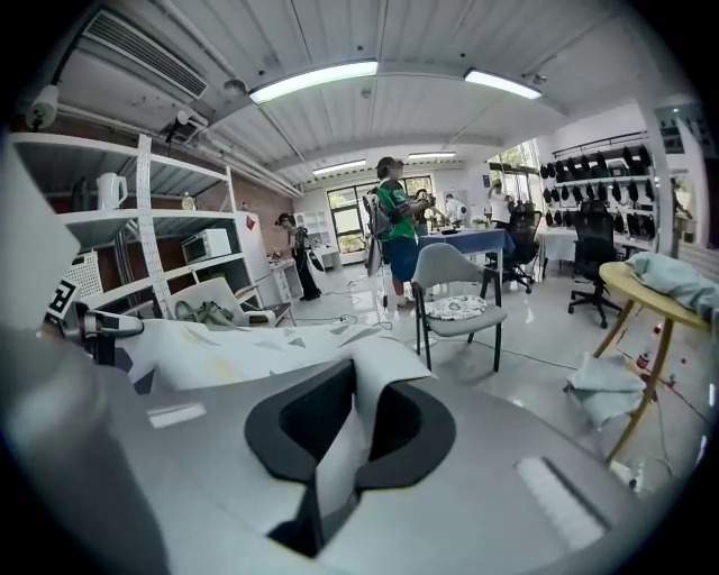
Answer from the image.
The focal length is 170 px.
For this image, is the spot at pixel (281,238) less than 6.1 m away from the camera? -> yes
In this picture, how far from the camera is the spot at pixel (422,307)? Use a full sentence. -> Relative to the camera, the spot at pixel (422,307) sits at a depth of 0.9 m.
Answer this for the image: the spot at pixel (367,319) closer to the camera than the spot at pixel (494,358)? -> no
Distance from the spot at pixel (494,358) to the spot at pixel (281,238)? Use a full sentence. -> Measured point to point, the spot at pixel (281,238) and the spot at pixel (494,358) are 4.4 m apart.
From the camera, how far is the spot at pixel (397,320)? Use a full sentence. -> In this image, the depth of the spot at pixel (397,320) is roughly 1.7 m.
Range to the spot at pixel (402,294)? Use a full sentence. -> The image puts the spot at pixel (402,294) at a depth of 1.9 m.
